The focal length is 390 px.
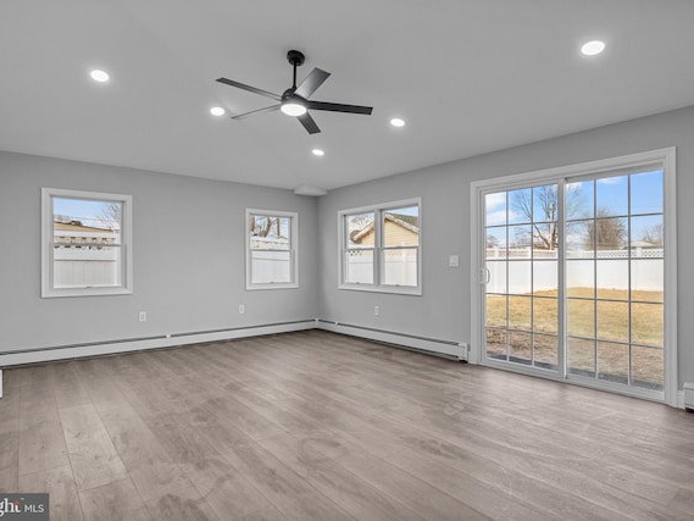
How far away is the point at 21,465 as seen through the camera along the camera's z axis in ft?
8.07

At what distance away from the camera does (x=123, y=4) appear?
8.94 feet

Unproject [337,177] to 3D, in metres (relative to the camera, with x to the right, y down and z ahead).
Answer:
(-0.15, -1.35, 6.41)

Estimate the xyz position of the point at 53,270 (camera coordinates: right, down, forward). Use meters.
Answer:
(-3.77, 0.12, 5.13)

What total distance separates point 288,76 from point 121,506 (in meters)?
3.24

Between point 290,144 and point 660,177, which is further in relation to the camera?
point 290,144

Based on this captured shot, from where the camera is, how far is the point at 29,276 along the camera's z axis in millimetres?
4930

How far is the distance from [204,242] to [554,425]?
208 inches

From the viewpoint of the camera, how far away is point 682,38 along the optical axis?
255cm

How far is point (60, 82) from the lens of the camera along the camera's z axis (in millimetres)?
3504

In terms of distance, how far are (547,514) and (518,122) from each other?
340cm

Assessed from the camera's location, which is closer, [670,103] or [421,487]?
[421,487]

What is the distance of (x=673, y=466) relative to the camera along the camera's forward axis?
2352mm

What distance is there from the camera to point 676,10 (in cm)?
234

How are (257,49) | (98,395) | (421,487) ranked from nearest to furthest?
(421,487), (257,49), (98,395)

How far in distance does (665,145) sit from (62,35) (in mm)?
5018

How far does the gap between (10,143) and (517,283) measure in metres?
6.09

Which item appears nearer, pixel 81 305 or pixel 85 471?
pixel 85 471

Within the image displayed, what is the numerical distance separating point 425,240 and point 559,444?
3.31 metres

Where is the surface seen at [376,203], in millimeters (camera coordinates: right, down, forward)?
(477, -928, 6355)

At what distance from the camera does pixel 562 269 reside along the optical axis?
4.18m

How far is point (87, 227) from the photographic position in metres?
5.41

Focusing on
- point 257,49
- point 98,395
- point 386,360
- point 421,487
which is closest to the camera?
point 421,487
